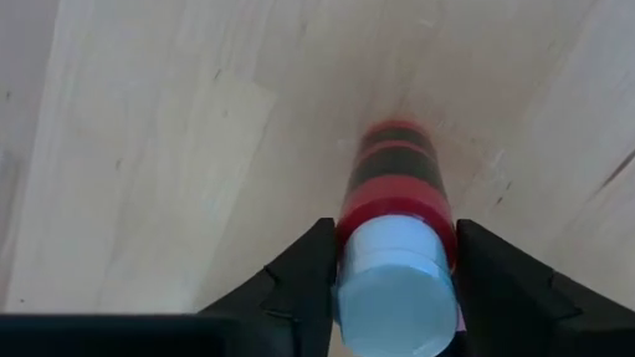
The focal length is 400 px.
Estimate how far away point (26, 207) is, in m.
0.196
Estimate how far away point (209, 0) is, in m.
0.156
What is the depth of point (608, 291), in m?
0.194
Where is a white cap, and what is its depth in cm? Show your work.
Pixel: (398, 306)
Opposite edges: (338, 290), (452, 290)
Span in pixels = 452 - 338 = 114 px
Physical span ≈ 2.3 cm
Distance = focal length × physical span / span in pixels = 400 × 2.3 / 114 = 8.1 cm
